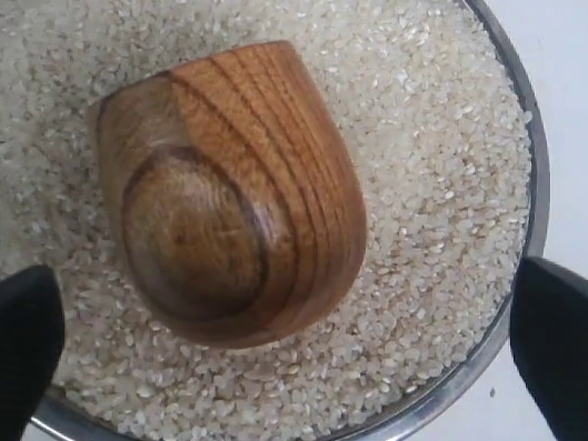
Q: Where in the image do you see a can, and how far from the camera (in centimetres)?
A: Can not found.
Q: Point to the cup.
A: (x=229, y=192)
